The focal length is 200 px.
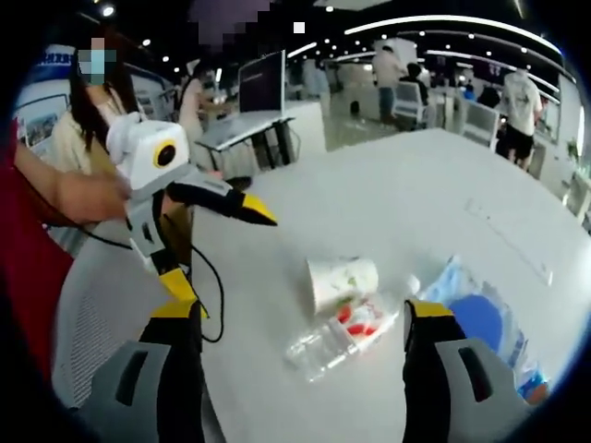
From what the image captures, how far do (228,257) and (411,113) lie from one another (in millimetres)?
2819

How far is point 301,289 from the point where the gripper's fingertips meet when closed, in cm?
15.0

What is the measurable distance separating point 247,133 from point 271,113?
0.449 feet

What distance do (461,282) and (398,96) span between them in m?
2.843

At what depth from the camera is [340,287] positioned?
205 millimetres

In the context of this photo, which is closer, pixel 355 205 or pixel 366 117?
pixel 355 205

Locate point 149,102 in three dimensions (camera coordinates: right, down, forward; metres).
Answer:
(-2.934, -2.243, 2.474)

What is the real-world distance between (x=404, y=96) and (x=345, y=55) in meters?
2.797

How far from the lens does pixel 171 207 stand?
0.711 ft

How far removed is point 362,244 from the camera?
0.315 m

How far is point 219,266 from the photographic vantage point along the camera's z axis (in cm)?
32.7

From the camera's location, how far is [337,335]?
167 mm

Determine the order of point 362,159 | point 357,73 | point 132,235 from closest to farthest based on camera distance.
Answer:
point 132,235 < point 362,159 < point 357,73

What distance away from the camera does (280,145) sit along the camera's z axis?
0.816m

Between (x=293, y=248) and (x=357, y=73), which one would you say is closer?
(x=293, y=248)

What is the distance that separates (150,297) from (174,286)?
0.192 m

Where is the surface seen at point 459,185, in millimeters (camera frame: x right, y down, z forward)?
(426, -87, 389)

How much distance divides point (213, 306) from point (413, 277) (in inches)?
11.30

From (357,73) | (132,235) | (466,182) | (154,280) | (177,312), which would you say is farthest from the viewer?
(357,73)

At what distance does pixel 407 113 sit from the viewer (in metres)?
2.118

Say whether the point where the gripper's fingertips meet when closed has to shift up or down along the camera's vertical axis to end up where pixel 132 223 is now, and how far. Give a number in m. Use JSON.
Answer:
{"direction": "up", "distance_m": 0.049}

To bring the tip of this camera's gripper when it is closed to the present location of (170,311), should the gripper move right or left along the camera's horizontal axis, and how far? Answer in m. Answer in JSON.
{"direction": "left", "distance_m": 0.082}

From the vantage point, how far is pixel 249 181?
53.6cm

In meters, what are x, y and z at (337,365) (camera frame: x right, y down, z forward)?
(0.044, 0.172, 0.176)

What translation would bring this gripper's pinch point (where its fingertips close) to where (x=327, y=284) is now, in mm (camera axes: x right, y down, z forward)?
(19, 18, 76)

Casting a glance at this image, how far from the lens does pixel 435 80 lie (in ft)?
6.692

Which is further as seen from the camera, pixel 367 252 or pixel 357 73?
pixel 357 73
